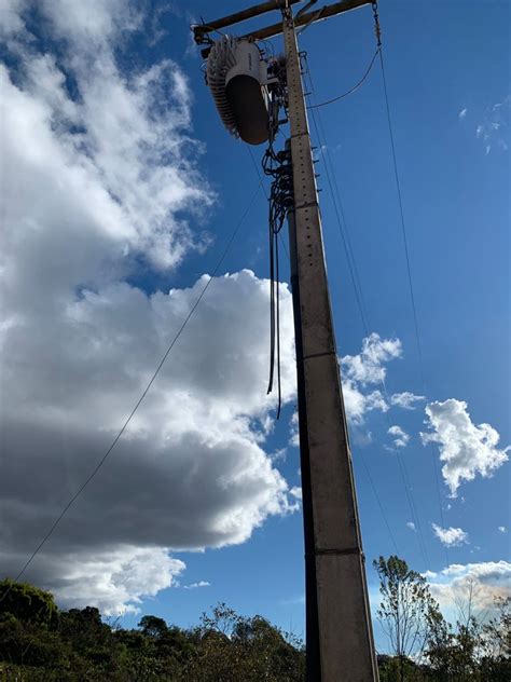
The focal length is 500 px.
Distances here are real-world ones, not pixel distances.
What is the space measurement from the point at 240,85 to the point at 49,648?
2902 cm

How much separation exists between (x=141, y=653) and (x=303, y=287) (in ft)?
118

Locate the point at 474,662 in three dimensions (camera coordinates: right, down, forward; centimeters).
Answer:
(669, 978, 1540)

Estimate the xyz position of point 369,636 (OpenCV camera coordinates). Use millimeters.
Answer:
(1427, 3698, 6332)

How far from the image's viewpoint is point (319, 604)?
6648mm

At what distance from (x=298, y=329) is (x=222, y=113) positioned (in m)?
7.34

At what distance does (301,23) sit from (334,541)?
13.1 m

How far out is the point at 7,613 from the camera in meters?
29.7

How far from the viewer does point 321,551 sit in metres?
6.89

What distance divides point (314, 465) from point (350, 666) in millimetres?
2512

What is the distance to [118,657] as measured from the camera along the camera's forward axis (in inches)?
1196

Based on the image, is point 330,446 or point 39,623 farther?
point 39,623

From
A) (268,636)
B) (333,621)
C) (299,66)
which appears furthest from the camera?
(268,636)

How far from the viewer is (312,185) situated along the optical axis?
987 cm

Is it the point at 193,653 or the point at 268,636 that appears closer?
the point at 268,636

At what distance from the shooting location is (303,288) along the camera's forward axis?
8891 mm

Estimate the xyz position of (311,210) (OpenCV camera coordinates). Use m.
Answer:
(1.05, -2.46, 9.58)

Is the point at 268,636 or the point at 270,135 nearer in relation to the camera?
the point at 270,135

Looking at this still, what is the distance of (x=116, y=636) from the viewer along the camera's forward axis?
3625cm

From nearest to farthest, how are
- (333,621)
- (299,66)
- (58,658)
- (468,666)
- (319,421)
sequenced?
(333,621), (319,421), (299,66), (468,666), (58,658)

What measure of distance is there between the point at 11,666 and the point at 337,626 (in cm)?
2347

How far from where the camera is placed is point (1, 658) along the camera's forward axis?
26.3 metres

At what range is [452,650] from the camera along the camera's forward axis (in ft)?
49.9
